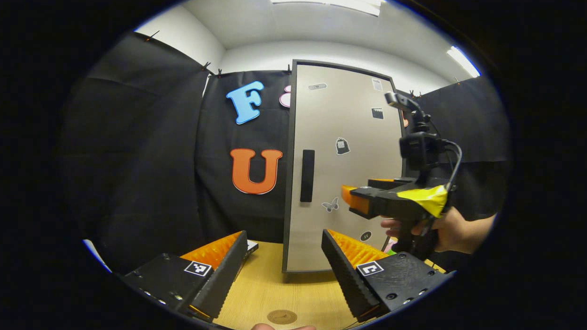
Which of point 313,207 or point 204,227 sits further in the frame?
point 204,227

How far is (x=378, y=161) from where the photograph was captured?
1.262 ft

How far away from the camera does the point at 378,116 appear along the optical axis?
1.267 feet

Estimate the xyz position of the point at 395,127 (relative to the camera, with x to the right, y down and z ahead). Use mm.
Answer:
(323, -135, 385)

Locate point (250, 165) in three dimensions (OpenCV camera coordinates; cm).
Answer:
(-24.7, 0.3, 84.6)

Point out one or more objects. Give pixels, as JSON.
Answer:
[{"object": "wooden counter", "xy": [271, 292]}]

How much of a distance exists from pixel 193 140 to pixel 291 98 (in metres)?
0.72

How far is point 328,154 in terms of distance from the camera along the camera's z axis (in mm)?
381

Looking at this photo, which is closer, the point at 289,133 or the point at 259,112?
the point at 289,133

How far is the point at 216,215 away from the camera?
32.00 inches

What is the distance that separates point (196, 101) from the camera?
0.74 m

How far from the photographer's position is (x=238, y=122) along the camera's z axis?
87.1cm

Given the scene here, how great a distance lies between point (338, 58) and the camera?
0.98 metres

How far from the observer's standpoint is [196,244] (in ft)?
2.34

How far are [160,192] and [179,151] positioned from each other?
28.6 centimetres

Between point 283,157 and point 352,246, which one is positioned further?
point 283,157

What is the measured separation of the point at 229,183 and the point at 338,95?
76.5 centimetres

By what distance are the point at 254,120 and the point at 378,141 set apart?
733 mm
